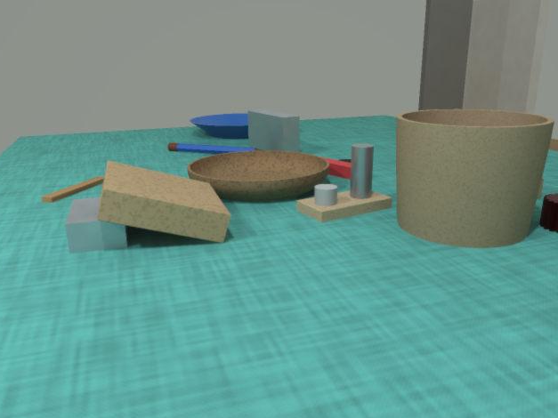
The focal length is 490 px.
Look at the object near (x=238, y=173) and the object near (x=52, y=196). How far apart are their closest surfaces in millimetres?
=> 90
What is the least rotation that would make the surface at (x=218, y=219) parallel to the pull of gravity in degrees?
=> 0
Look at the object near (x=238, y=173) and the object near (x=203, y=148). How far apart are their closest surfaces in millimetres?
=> 68
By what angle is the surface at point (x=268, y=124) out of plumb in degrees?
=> 0
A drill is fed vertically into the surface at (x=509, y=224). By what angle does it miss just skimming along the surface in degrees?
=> 5
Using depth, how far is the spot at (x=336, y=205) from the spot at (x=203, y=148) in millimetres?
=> 290
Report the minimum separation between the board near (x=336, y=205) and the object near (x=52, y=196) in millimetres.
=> 207
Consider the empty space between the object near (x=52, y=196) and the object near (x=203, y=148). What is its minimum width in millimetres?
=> 153
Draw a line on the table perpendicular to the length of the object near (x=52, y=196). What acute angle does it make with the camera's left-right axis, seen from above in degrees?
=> 18
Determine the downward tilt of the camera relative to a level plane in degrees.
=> 18
